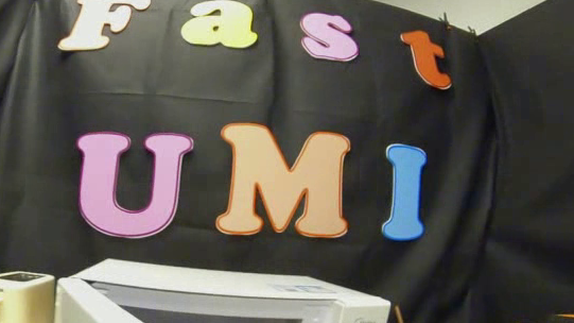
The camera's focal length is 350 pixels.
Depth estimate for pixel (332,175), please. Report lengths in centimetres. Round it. 87 centimeters
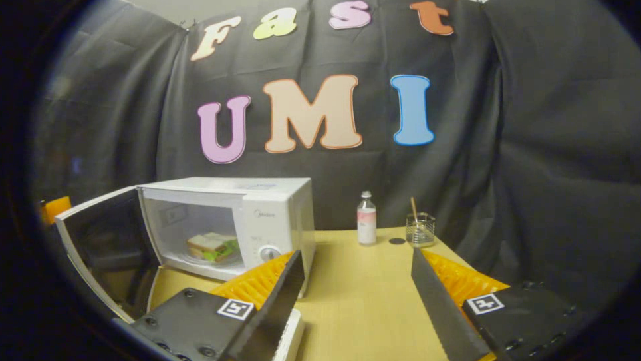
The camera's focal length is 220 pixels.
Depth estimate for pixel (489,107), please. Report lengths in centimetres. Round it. 62 centimeters
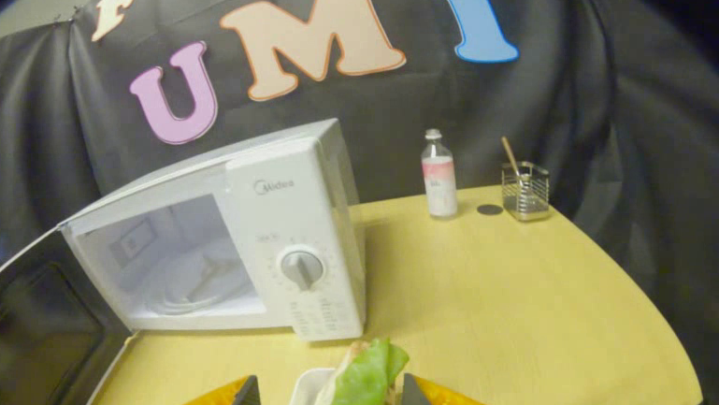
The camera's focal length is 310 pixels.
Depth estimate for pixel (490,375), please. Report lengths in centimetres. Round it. 21 centimeters
